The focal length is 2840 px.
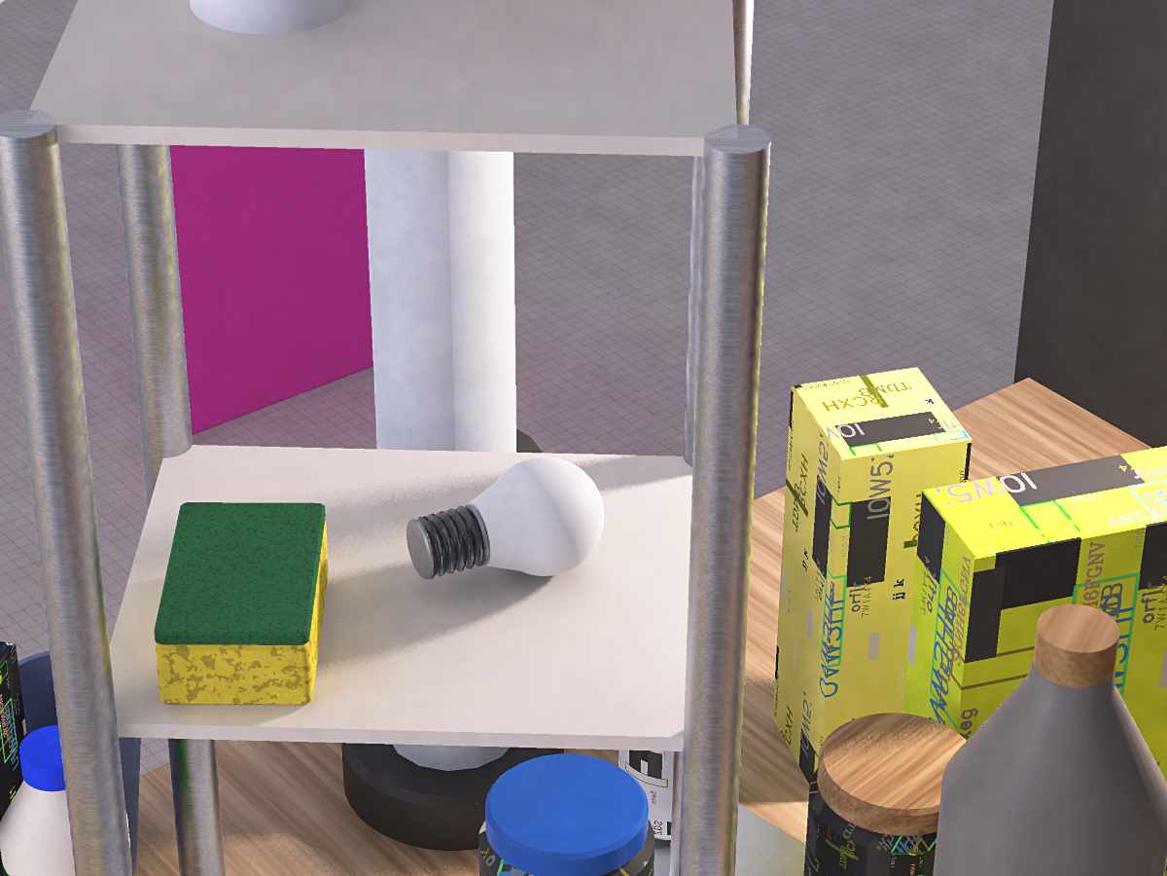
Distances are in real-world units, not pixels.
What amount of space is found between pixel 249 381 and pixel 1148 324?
1662mm

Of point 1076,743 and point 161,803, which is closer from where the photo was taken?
point 1076,743

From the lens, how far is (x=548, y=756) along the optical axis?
123.7 centimetres

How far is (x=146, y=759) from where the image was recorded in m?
2.69

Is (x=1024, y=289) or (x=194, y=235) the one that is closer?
(x=1024, y=289)

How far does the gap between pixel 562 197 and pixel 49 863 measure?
2.49 metres

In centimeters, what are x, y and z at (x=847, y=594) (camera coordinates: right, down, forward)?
(12.8, 7.6, 137.3)

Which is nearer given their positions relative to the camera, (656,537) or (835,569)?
(656,537)

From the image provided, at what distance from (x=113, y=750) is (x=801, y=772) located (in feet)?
1.59

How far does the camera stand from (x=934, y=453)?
1.34m

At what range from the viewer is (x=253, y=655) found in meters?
1.07

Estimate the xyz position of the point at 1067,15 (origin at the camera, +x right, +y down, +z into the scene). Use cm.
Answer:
(28.3, -24.7, 166.0)

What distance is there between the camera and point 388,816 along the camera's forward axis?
1.40 m

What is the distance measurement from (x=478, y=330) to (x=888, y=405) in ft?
0.72

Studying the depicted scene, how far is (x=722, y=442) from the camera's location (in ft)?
3.23

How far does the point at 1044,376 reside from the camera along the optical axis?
177.9 cm

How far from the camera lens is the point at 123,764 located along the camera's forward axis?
1.33 metres
